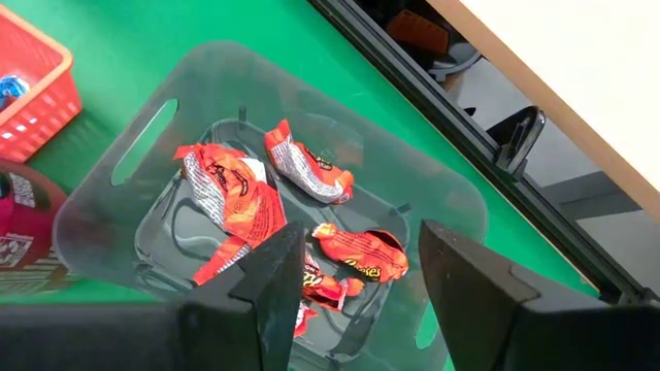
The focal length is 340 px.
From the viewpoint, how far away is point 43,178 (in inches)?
6.06

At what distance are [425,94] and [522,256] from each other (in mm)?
165

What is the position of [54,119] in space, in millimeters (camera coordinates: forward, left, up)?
(210, 171, 42)

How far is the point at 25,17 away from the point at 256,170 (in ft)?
0.684

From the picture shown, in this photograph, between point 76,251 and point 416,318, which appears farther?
point 416,318

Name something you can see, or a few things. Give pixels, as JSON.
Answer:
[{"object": "clear tray", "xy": [233, 91]}]

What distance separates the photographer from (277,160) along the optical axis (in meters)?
0.239

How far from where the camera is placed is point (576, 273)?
0.300 m

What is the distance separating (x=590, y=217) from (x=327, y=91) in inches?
31.80

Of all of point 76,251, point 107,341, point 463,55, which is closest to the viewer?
point 107,341

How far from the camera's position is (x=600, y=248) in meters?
0.295

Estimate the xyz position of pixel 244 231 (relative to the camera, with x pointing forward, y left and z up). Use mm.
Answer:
(205, 49, -28)

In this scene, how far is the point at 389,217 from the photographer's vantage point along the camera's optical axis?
0.869ft

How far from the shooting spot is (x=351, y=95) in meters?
0.291

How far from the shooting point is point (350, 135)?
0.207 metres

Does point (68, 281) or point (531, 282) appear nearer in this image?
point (531, 282)

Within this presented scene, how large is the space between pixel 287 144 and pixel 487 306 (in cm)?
18.0

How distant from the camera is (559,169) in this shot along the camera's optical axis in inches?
34.65
